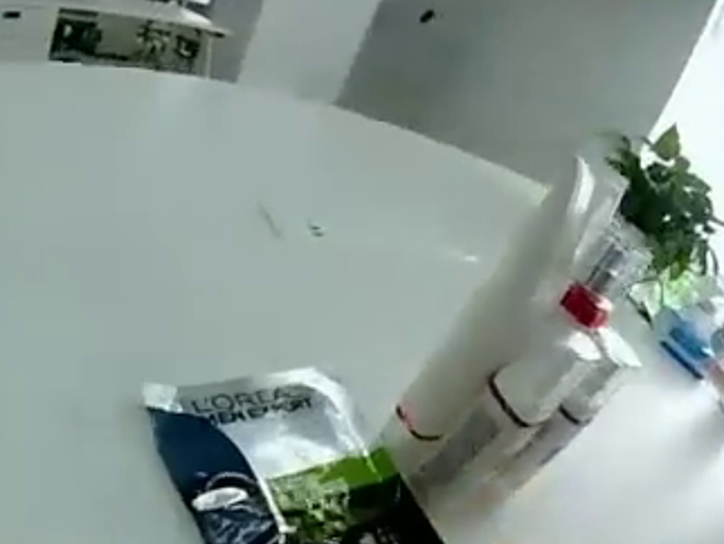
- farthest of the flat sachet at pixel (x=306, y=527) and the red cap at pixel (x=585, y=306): red cap
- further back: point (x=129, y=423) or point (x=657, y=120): point (x=657, y=120)
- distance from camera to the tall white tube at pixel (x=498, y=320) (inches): 7.6
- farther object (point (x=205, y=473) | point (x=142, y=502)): point (x=205, y=473)
